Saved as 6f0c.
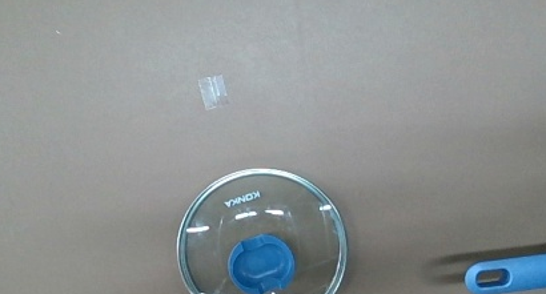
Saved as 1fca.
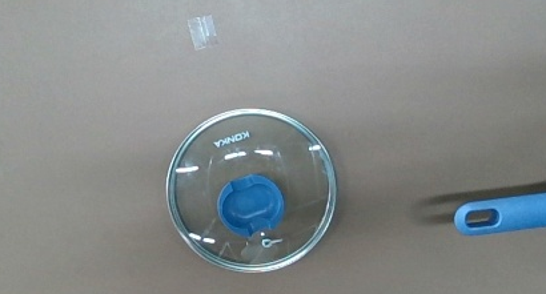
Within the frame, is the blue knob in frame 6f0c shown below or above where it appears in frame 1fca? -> below
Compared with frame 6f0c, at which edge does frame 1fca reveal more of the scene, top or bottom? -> bottom
